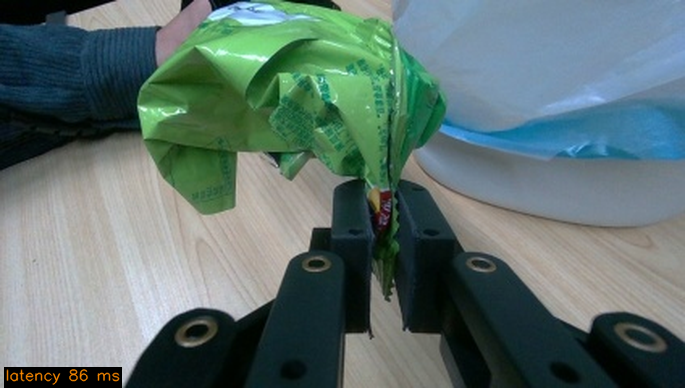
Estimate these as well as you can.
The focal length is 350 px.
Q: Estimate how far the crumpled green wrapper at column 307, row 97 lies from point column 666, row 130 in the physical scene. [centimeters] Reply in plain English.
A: The estimated distance from the crumpled green wrapper at column 307, row 97 to point column 666, row 130 is 12.5 centimeters.
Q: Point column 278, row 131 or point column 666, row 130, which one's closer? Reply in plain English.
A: Between point column 278, row 131 and point column 666, row 130, the nearer to the camera turns out to be point column 278, row 131.
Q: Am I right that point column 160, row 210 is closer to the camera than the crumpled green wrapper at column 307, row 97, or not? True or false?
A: false
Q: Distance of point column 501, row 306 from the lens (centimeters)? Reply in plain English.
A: Along the camera's viewing axis, point column 501, row 306 is 6.0 centimeters out.
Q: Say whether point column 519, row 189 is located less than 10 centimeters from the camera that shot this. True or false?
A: false
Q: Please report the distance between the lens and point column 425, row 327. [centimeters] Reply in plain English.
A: The depth of point column 425, row 327 is 8.2 centimeters.
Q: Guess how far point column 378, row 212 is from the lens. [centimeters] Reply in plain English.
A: The camera depth at point column 378, row 212 is 9.5 centimeters.
